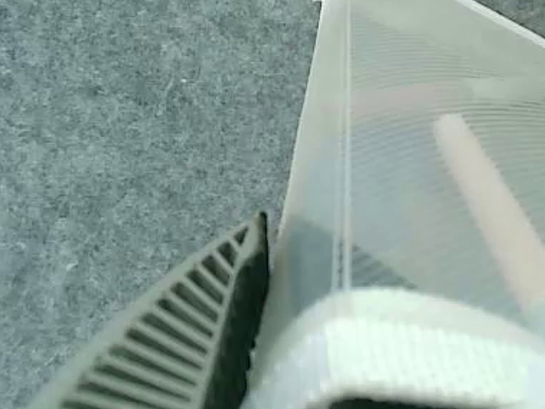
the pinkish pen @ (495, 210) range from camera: 25.6 centimeters
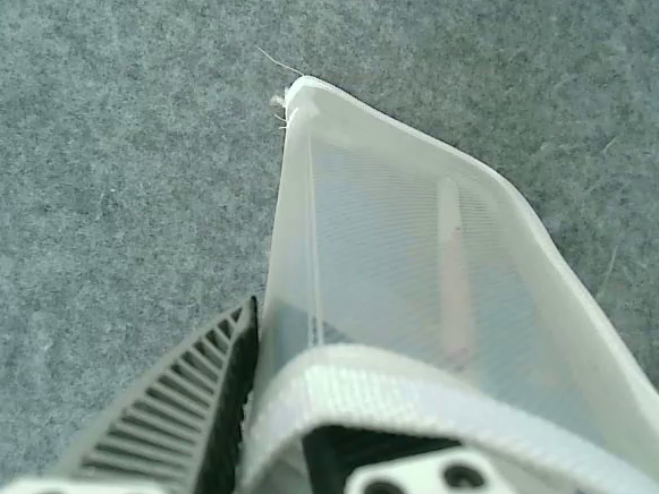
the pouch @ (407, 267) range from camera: 23.9 centimeters
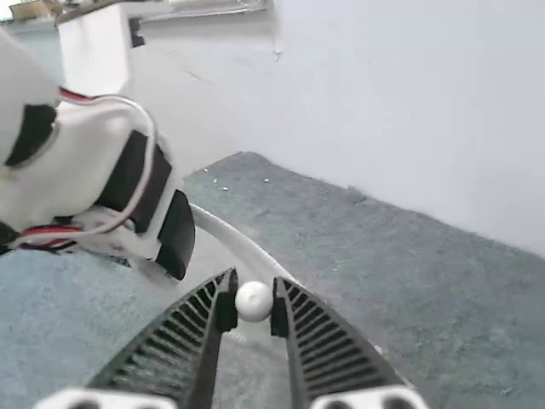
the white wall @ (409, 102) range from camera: 44.2 centimeters
